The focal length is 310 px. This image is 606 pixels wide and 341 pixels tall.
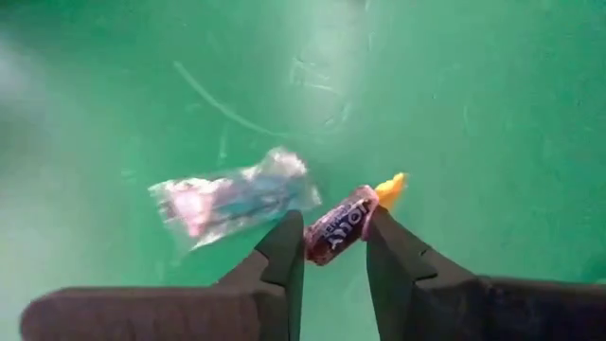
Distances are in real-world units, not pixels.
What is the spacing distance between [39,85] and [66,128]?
0.028 metres

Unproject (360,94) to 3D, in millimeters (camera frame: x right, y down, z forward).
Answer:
(30, -42, 164)

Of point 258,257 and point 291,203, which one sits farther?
point 291,203

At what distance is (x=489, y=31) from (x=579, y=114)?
66 millimetres

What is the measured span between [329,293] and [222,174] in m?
0.086

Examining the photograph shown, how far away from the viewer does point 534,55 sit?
163mm

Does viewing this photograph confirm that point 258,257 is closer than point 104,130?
Yes

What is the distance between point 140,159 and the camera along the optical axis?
0.545 ft

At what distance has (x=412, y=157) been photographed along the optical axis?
164 millimetres

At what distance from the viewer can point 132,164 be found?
6.55 inches

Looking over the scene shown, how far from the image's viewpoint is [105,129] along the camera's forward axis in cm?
16.6

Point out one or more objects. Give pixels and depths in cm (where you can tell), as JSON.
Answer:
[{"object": "small purple-red wrapped candy", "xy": [338, 227], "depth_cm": 10.2}, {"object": "clear-and-blue candy", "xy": [232, 198]}]

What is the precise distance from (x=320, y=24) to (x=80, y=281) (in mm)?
192

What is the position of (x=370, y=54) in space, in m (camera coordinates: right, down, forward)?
(0.035, -0.064, 0.164)

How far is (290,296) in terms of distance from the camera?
71 mm

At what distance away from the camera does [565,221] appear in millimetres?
164

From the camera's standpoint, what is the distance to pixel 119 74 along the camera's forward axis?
16.6 cm
